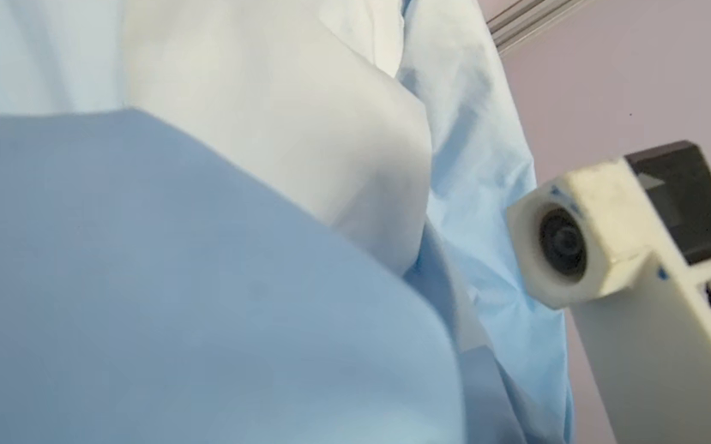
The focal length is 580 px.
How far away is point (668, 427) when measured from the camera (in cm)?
16.1

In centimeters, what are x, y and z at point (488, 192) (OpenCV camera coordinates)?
(8.3, -1.8, 38.8)

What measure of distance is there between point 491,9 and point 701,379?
736 mm

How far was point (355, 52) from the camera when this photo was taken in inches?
9.46

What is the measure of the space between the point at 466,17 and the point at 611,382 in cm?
18.7

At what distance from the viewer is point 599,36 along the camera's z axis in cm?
77.7

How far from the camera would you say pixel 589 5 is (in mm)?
791

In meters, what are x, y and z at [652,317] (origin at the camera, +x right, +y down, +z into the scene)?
(0.074, 0.023, 0.159)

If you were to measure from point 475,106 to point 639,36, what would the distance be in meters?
0.522

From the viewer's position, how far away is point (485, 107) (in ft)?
1.114

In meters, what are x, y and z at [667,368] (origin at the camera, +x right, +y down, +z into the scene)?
(0.078, 0.035, 0.158)

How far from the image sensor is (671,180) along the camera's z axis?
16.4 cm

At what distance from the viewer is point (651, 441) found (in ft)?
0.549

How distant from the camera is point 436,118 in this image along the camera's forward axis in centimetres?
31.2

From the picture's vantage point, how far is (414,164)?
0.240 metres
